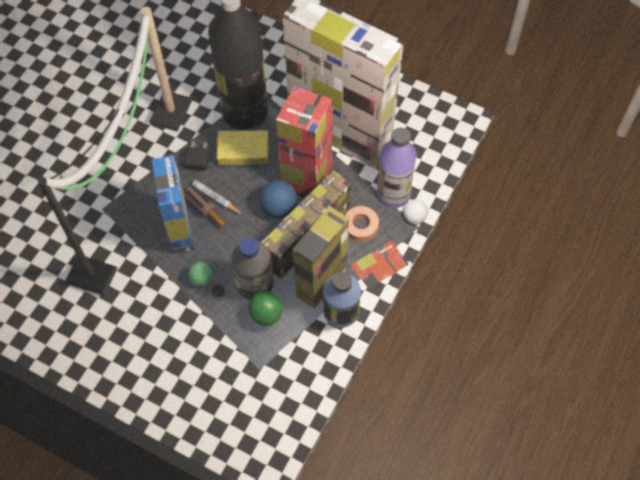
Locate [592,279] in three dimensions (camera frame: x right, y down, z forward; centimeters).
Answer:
(66.0, 9.6, 231.4)

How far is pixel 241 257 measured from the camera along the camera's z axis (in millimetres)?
1517

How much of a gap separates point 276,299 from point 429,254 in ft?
2.817

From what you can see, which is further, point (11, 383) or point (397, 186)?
point (397, 186)

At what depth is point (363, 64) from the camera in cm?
148.9

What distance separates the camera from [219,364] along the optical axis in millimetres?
1562

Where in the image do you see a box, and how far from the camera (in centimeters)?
(320,255), 145.7 centimeters

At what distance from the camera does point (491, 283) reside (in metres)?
2.311

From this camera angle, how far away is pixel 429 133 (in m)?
1.765

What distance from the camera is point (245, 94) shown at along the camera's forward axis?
167.3 cm

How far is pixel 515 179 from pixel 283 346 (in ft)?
3.559

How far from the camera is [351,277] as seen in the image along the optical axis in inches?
60.13

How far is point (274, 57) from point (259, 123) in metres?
0.159

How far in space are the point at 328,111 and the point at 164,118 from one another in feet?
1.253

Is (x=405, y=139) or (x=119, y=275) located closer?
(x=405, y=139)

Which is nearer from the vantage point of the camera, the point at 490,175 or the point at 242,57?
the point at 242,57

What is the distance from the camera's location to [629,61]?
8.568 feet

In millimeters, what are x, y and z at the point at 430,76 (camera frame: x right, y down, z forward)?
(300, -444, 2593)
